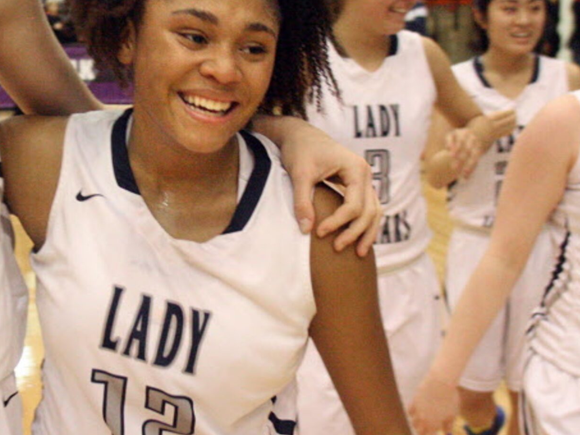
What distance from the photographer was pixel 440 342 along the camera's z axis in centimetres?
346

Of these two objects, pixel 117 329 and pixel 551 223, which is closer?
pixel 117 329

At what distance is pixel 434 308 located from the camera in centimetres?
357

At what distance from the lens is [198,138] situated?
1560 mm

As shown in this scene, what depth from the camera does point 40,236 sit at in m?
1.68

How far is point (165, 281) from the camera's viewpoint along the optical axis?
1.59 meters

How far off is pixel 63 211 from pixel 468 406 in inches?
107

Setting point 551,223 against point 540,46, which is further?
point 540,46

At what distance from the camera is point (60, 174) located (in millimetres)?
1668

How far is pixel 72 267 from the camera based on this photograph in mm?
1594

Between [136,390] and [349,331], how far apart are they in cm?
34

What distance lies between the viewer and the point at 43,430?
1.75 meters

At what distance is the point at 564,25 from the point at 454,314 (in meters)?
12.2

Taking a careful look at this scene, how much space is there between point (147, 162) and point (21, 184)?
21 cm

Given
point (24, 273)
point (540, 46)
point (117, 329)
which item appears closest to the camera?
point (117, 329)

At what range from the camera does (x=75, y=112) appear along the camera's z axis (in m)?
1.87

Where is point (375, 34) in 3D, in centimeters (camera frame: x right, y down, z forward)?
(27, -60, 352)

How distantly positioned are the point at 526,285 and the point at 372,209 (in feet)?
7.90

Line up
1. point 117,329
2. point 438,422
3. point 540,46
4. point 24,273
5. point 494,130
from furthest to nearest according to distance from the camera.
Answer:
point 24,273 > point 540,46 > point 494,130 > point 438,422 > point 117,329

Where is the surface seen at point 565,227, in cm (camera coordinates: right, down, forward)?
(67, 2, 275)

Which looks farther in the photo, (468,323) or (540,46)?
(540,46)

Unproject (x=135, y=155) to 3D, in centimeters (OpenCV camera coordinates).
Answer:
(-25, -10, 169)

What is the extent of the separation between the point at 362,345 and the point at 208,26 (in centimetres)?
54
